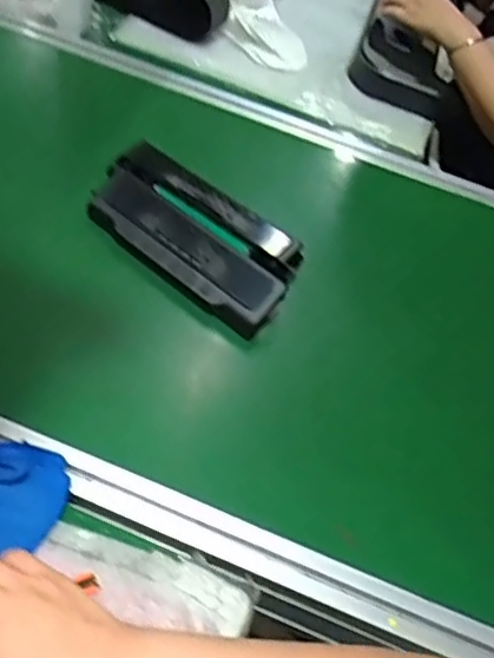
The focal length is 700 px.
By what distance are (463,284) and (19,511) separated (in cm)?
86.9

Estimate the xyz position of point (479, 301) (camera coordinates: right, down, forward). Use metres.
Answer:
(0.385, -0.046, 1.213)

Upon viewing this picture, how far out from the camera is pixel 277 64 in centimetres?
113.3

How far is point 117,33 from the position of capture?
108.7 cm

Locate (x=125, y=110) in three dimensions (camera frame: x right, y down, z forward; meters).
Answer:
(-0.182, -0.326, 1.039)

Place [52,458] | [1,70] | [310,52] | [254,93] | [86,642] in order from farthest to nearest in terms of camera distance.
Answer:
[310,52] > [254,93] > [1,70] > [52,458] > [86,642]

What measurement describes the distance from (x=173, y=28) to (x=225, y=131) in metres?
0.20

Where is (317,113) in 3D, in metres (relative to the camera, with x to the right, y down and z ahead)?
(0.105, -0.326, 1.080)

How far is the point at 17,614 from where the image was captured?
0.42 meters

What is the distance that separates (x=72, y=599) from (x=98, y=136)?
0.77m

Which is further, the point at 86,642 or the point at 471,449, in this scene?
the point at 471,449

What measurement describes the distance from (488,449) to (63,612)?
118.7 cm

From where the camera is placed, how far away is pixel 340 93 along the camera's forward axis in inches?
43.69

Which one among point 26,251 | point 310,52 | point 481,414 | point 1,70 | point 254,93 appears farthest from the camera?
point 481,414

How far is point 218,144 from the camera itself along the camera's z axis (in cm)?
107.5

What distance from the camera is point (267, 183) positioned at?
1125 mm

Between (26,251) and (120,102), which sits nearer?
(26,251)

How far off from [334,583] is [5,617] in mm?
283

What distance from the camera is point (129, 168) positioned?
79.8 cm

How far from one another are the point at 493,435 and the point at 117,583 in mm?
1064

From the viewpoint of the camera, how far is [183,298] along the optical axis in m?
0.76

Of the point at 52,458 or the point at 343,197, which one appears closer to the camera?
the point at 52,458

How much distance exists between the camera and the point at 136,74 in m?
1.02
